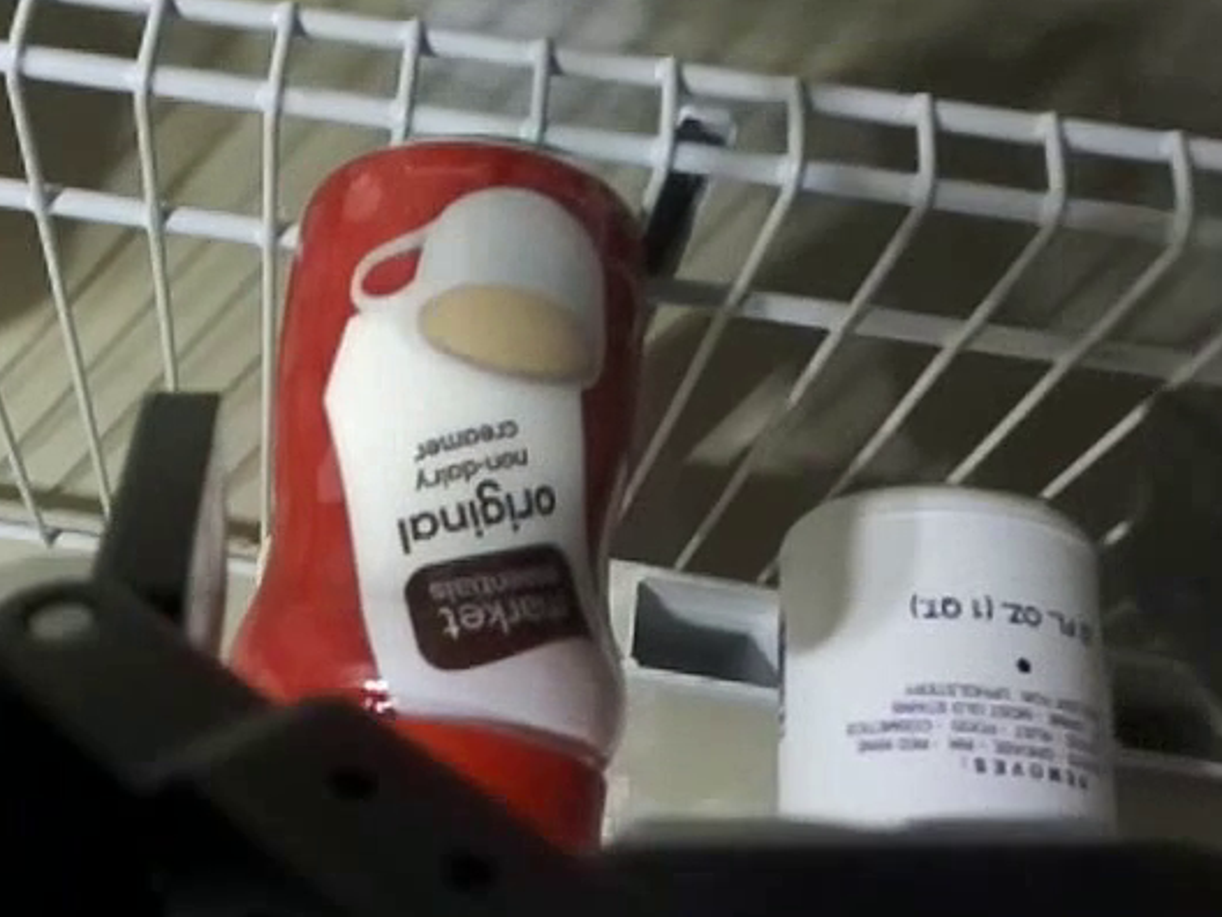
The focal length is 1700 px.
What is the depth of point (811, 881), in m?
0.092
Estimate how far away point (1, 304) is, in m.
0.636
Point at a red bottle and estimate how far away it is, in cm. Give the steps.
Location: (457, 343)
Edges: (271, 455), (610, 506)
Span in pixels = sqrt((610 - 271)^2 + (506 - 455)^2) = 343 px
Real span ≈ 6.0 cm
Depth = focal length * real span / span in pixels = 1700 * 6.0 / 343 = 29.7 cm
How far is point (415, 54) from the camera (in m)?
0.326
